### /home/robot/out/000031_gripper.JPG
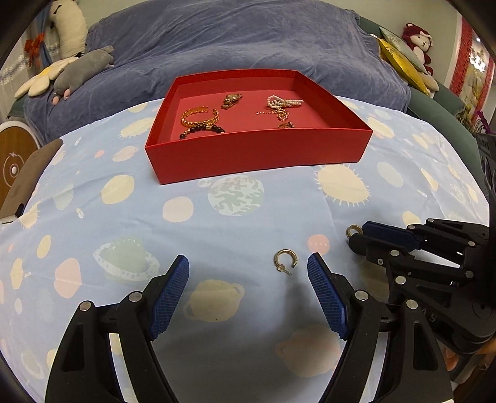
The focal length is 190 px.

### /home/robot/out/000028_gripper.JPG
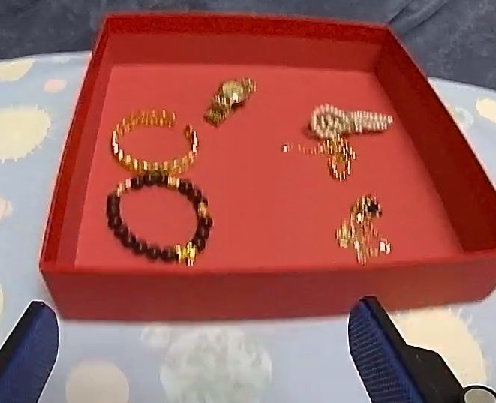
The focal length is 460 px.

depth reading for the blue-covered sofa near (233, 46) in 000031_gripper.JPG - 27.0 inches
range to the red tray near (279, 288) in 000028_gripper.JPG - 8.1 inches
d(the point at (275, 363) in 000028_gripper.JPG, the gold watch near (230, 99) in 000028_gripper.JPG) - 7.7 inches
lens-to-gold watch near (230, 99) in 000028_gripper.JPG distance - 13.2 inches
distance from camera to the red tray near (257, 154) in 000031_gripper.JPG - 7.0 inches
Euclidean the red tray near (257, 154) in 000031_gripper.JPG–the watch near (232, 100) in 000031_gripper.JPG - 6.7 inches
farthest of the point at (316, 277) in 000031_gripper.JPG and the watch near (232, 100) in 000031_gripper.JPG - the watch near (232, 100) in 000031_gripper.JPG
